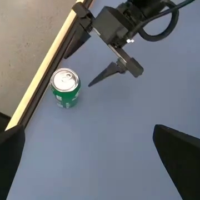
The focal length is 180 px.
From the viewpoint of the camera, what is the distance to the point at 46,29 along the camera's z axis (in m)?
1.456

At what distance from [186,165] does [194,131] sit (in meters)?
0.475

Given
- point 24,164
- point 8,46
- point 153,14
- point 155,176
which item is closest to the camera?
point 153,14

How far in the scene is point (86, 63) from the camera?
515mm

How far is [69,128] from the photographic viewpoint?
0.470 m

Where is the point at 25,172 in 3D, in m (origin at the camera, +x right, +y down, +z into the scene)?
(-0.184, 0.178, 0.418)

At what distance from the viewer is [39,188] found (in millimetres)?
413

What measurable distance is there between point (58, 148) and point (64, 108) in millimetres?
107

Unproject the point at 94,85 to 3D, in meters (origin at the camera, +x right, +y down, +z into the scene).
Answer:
(-0.017, -0.040, 0.513)

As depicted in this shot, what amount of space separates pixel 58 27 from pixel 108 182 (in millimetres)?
1361

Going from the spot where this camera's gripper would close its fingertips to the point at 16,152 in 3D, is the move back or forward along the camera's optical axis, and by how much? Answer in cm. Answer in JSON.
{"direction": "back", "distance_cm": 2.2}

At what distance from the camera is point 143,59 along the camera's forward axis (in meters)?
0.537

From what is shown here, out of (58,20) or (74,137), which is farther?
(58,20)

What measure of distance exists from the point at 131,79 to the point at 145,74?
0.042m

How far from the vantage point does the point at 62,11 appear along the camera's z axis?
151.5cm

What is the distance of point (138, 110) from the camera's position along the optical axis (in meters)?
0.510

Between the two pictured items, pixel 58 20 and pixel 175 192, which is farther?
pixel 58 20

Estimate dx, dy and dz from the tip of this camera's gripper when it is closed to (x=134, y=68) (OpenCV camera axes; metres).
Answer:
(0.070, -0.079, 0.242)

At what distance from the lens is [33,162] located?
1.405ft

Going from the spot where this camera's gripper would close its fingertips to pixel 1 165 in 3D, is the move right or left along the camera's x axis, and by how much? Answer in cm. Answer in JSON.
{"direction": "left", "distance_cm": 3.7}

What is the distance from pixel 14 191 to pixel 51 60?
0.352m

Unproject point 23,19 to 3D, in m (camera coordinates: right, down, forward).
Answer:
(-0.658, -0.694, 1.454)

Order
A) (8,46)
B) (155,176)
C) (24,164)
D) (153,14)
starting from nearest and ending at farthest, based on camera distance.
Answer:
(153,14), (24,164), (155,176), (8,46)

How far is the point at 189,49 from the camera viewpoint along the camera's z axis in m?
0.560

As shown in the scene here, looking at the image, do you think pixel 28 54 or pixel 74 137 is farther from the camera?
pixel 28 54

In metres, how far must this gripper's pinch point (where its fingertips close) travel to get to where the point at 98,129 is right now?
0.377

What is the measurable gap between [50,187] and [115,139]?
20.4 centimetres
